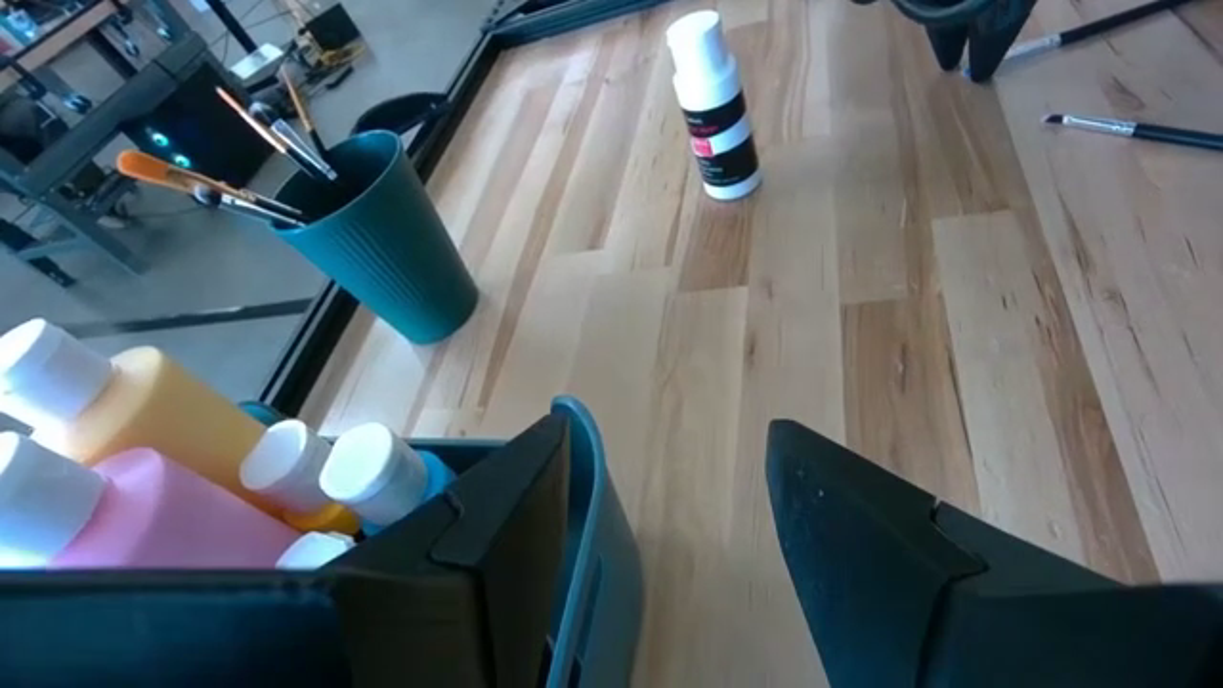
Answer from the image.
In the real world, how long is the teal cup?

10.2 centimeters

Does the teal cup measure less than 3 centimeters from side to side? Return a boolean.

false

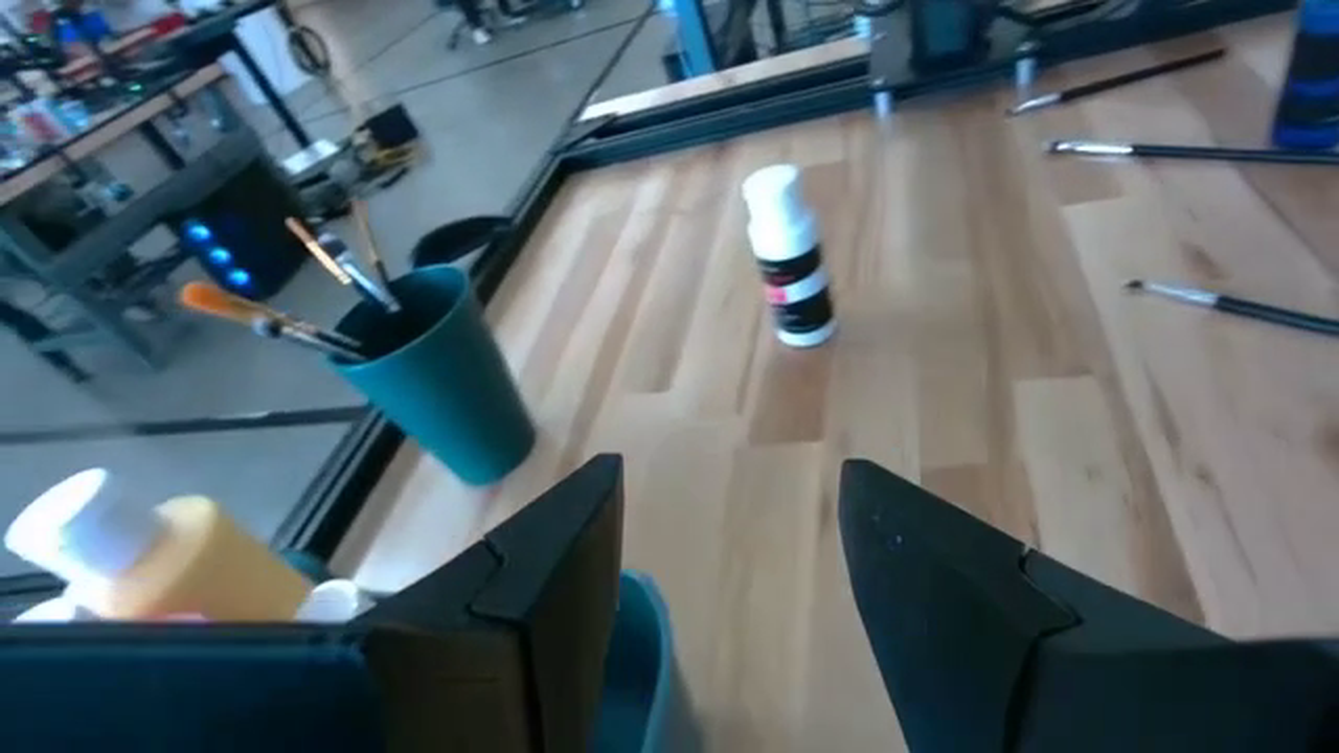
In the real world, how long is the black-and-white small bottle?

10.1 centimeters

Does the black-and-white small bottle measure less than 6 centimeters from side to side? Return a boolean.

true

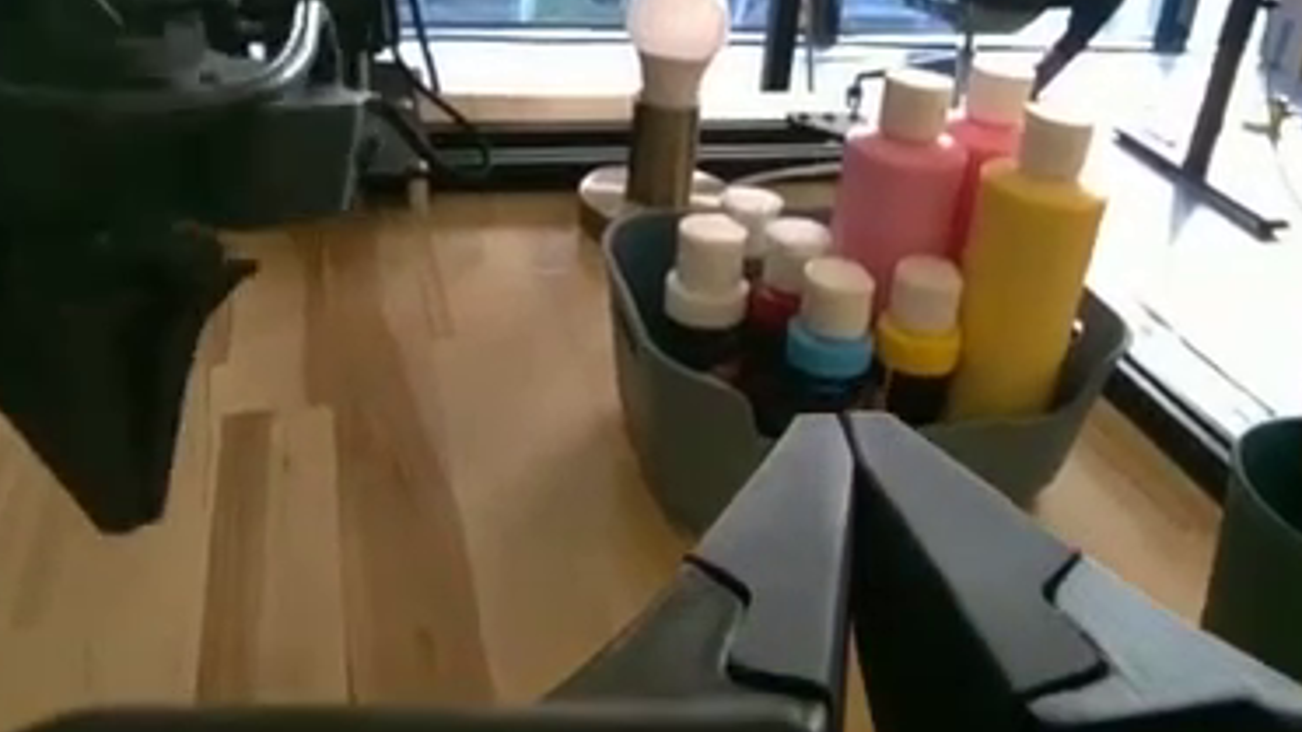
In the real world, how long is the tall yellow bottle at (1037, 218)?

12.4 centimeters

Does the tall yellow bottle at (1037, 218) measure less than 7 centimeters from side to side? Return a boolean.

true

